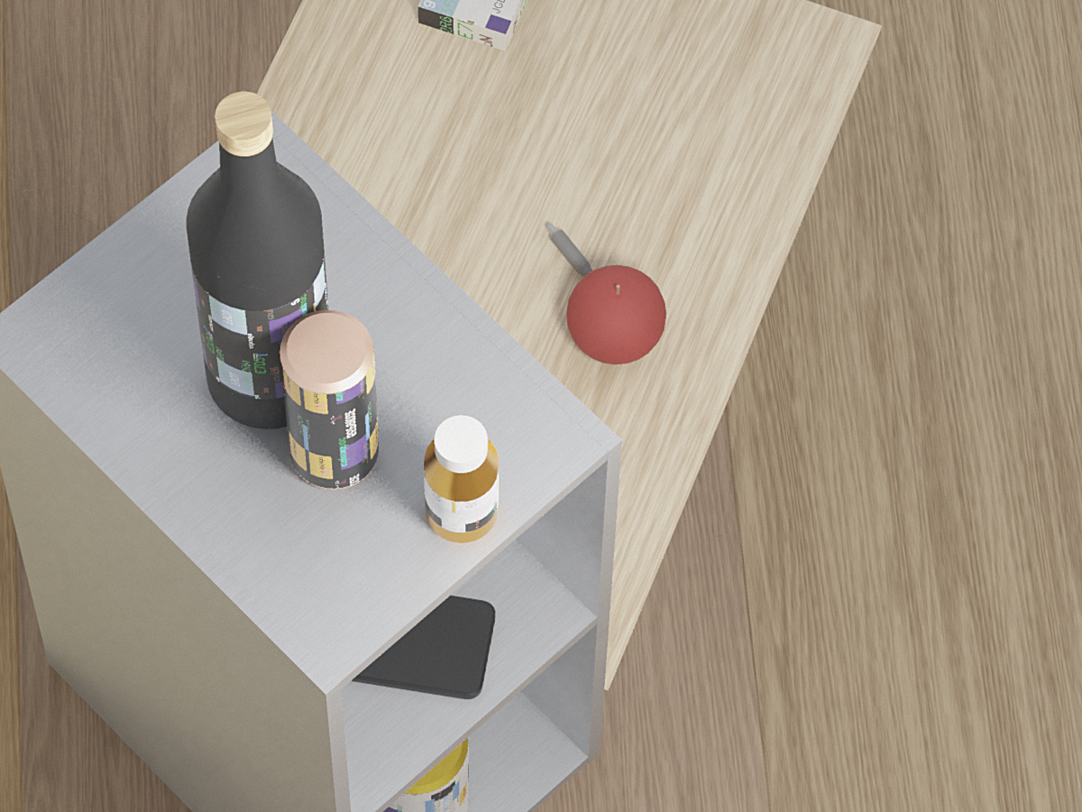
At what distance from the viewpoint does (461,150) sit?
3.085m

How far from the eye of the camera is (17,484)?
102.27 inches

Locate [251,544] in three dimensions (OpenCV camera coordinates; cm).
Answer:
(-17.0, 8.1, 238.4)

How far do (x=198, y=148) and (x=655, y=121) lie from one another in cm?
34.8

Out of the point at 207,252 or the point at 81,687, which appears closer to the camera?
the point at 207,252

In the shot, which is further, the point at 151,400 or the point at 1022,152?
the point at 1022,152

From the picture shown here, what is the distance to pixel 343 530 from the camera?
2.389 metres

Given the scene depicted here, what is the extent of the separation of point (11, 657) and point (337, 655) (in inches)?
50.14

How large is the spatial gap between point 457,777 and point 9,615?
0.952 metres

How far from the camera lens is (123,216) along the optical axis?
2.481 metres

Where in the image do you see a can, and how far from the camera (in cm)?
[330, 399], 229.0 cm

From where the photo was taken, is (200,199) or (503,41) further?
(503,41)

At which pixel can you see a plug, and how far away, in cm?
[569, 250], 303.4 cm

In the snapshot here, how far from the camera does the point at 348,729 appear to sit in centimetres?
259.6

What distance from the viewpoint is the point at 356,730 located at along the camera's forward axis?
2.596m

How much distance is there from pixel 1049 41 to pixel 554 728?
125.8 centimetres

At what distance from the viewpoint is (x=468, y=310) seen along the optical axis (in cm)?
245.5

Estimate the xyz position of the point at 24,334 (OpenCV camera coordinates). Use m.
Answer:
(-0.311, -0.043, 2.444)

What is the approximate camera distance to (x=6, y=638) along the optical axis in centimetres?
358.4
